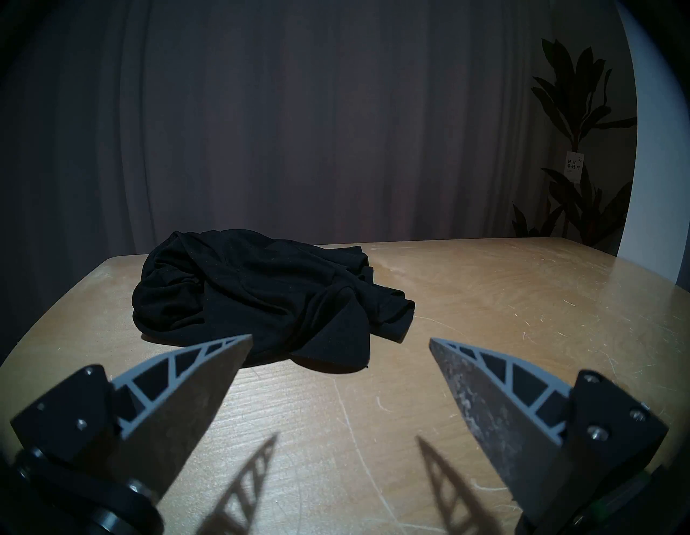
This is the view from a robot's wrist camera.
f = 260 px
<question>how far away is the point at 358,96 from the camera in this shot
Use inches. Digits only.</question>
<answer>37.1</answer>
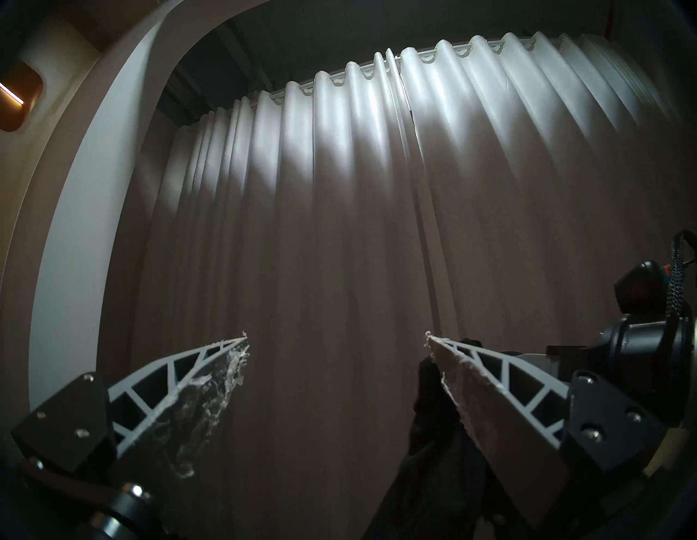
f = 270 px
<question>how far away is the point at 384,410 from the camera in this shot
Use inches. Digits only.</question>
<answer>39.2</answer>
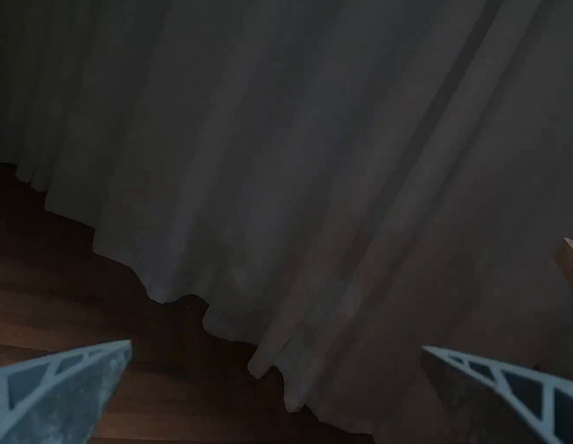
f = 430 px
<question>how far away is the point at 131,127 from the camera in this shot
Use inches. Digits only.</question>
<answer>46.6</answer>
